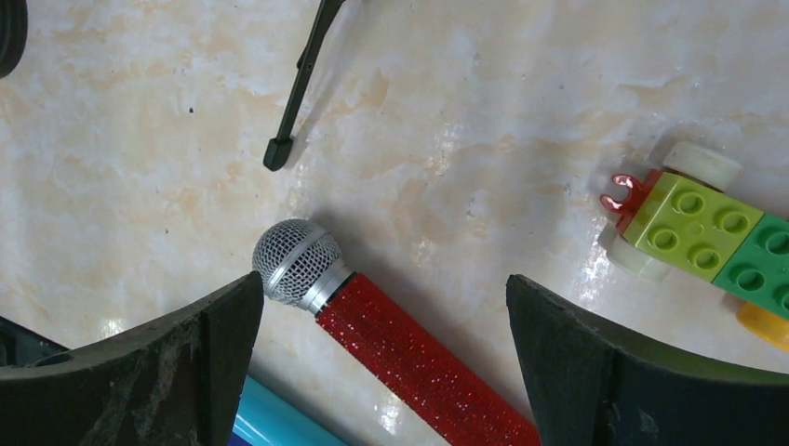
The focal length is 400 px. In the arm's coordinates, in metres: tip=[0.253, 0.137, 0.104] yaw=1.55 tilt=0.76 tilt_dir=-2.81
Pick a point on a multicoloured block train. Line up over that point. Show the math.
Multicoloured block train: pixel (691, 229)
Where the gripper would land: (436, 236)
Error right in the picture: about 0.111 m
Error up in the picture: about 0.018 m
Picture right, in the arm's axes = (cos(yaw), sin(yaw)) = (cos(1.55), sin(1.55)) = (0.021, 1.000)
Picture up, in the arm's axes = (-sin(yaw), cos(yaw)) = (-1.000, 0.021)
Move = error right * picture right + error up * picture up = 0.111 * (0.021, 1.000) + 0.018 * (-1.000, 0.021) = (-0.016, 0.111) m
Goal = tip + move = (0.253, 0.137) + (-0.016, 0.111) = (0.237, 0.248) m
Length of the move = sqrt((-0.016)^2 + 0.111^2) = 0.112 m
Lined up already (within 0.02 m)? 0.112 >= 0.02, so no
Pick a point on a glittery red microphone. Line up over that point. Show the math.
Glittery red microphone: pixel (311, 282)
Where the gripper would land: (436, 236)
Error right in the picture: about -0.061 m
Error up in the picture: about -0.022 m
Picture right, in the arm's axes = (cos(yaw), sin(yaw)) = (cos(1.55), sin(1.55)) = (0.021, 1.000)
Picture up, in the arm's axes = (-sin(yaw), cos(yaw)) = (-1.000, 0.021)
Move = error right * picture right + error up * picture up = -0.061 * (0.021, 1.000) + (-0.022) * (-1.000, 0.021) = (0.021, -0.061) m
Goal = tip + move = (0.253, 0.137) + (0.021, -0.061) = (0.274, 0.076) m
Length of the move = sqrt(0.021^2 + (-0.061)^2) = 0.065 m
Lined up already (within 0.02 m)? 0.065 >= 0.02, so no
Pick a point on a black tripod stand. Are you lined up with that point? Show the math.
Black tripod stand: pixel (280, 144)
Where the gripper would land: (436, 236)
Error right in the picture: about -0.093 m
Error up in the picture: about 0.053 m
Picture right, in the arm's axes = (cos(yaw), sin(yaw)) = (cos(1.55), sin(1.55)) = (0.021, 1.000)
Picture up, in the arm's axes = (-sin(yaw), cos(yaw)) = (-1.000, 0.021)
Move = error right * picture right + error up * picture up = -0.093 * (0.021, 1.000) + 0.053 * (-1.000, 0.021) = (-0.055, -0.092) m
Goal = tip + move = (0.253, 0.137) + (-0.055, -0.092) = (0.198, 0.045) m
Length of the move = sqrt((-0.055)^2 + (-0.092)^2) = 0.107 m
Lined up (within 0.02 m)? 0.107 >= 0.02, so no
